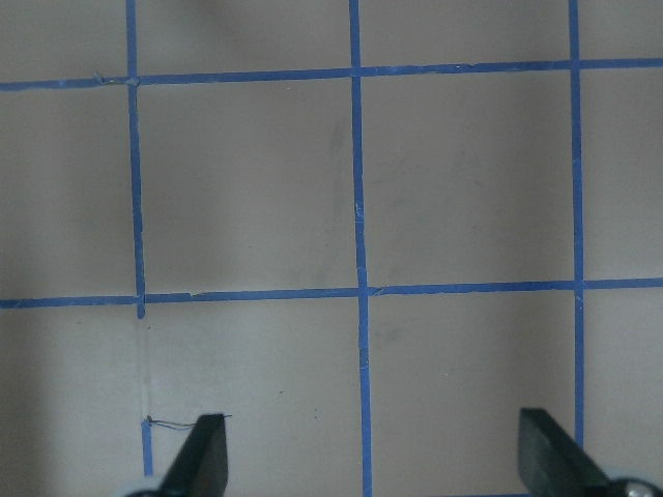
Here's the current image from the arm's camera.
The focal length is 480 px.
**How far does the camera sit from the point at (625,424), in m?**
around 0.538m

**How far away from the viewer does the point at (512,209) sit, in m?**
around 0.528m

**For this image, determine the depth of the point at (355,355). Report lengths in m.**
around 0.537m

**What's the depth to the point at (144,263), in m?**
around 0.534m

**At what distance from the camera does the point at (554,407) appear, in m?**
around 0.538m

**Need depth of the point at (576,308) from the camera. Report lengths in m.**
around 0.533m

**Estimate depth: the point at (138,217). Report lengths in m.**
around 0.532m

